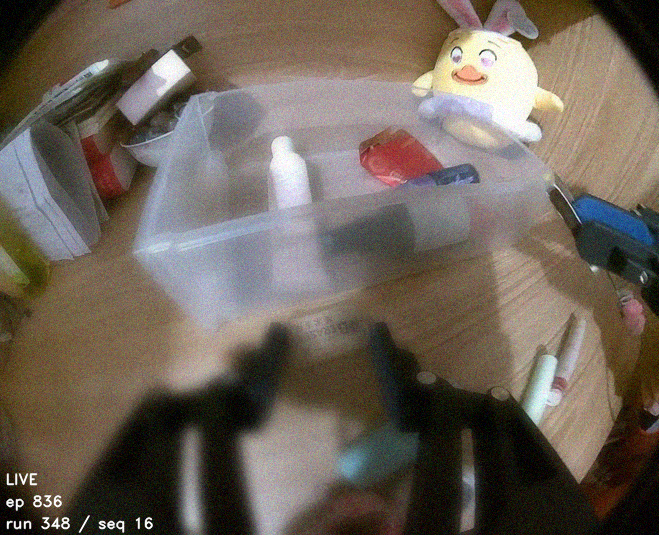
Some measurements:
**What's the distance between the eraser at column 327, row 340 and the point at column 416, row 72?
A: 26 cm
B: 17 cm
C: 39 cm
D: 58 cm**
C

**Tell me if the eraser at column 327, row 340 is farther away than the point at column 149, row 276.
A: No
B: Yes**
A

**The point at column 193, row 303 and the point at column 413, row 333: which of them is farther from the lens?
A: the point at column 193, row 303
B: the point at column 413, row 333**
B

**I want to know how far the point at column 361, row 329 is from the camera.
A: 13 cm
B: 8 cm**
A

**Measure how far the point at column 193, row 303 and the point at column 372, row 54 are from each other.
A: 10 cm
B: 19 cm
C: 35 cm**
C

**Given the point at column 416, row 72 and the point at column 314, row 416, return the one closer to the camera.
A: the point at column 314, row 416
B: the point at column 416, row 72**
A

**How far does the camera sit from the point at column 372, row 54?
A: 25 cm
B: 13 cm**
A

